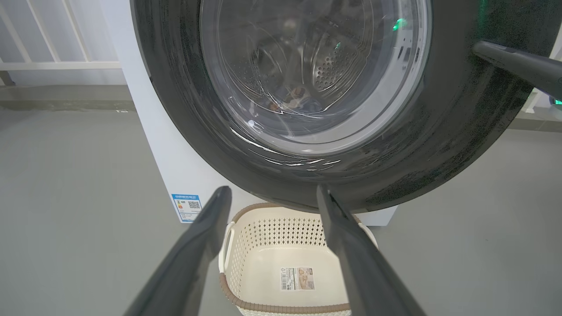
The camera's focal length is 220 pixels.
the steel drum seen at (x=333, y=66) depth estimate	0.386 metres
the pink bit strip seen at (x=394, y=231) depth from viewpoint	Not visible
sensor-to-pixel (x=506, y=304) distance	0.455 metres
